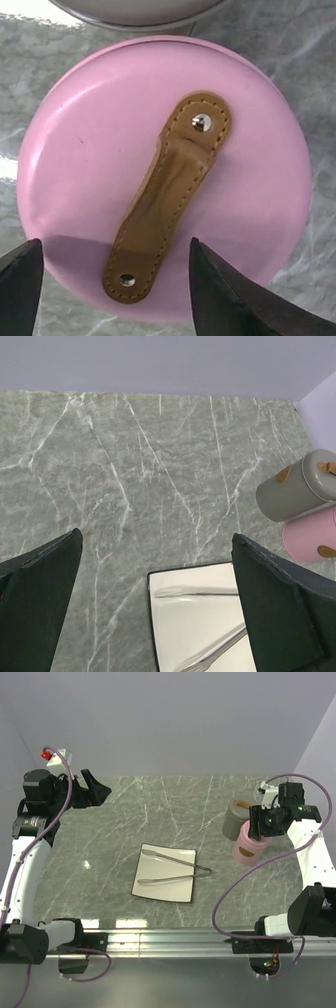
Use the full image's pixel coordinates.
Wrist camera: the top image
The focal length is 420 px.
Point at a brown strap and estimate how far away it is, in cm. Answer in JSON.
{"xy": [168, 196], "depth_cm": 13.3}
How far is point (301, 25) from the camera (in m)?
0.271
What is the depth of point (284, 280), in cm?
32.3
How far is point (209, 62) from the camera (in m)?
0.130
